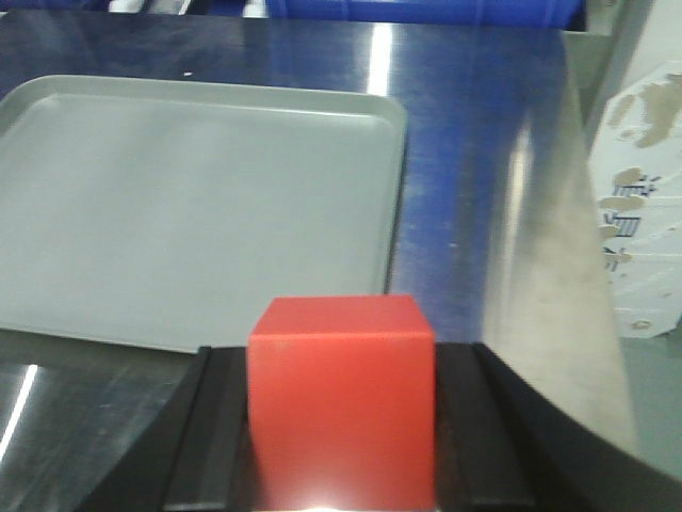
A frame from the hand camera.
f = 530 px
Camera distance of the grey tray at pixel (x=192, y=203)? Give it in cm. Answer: 36.1
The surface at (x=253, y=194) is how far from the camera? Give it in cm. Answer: 36.1
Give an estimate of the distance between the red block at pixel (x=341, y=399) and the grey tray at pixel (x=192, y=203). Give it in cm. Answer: 29.1
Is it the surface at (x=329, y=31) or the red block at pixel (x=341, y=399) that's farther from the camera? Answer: surface at (x=329, y=31)
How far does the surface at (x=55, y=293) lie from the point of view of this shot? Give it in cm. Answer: 32.0
